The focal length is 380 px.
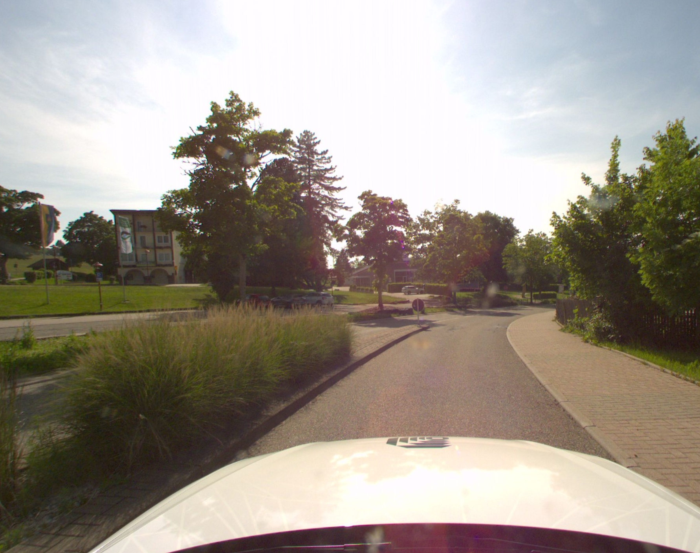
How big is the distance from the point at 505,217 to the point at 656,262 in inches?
2693

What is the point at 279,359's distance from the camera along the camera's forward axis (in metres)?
5.30

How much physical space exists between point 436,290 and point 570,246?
197ft

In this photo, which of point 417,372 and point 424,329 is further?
point 424,329

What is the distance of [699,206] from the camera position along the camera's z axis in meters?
7.17

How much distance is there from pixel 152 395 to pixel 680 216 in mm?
10745

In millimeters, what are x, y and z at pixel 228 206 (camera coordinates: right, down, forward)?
(-4272, -2520, 15054)

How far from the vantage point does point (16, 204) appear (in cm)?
7717

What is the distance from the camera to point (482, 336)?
43.5ft

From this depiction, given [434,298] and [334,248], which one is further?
[434,298]

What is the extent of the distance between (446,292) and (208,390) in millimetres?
64923

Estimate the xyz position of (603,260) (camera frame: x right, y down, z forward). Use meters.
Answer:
(6.94, -0.46, 9.43)

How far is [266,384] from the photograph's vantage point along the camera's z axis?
441cm

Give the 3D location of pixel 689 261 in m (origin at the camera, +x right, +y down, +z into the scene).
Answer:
(6.93, -0.33, 6.77)

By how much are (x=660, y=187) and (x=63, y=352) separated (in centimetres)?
1386

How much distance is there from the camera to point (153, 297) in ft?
124

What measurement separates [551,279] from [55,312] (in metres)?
72.6

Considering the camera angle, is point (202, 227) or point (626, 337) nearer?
point (626, 337)

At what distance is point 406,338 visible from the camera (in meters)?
13.2

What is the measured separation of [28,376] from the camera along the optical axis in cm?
331

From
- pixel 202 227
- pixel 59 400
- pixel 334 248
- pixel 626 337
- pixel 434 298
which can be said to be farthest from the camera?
pixel 434 298

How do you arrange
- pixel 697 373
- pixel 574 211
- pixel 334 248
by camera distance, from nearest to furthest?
pixel 697 373, pixel 574 211, pixel 334 248

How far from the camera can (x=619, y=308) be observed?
8818 mm
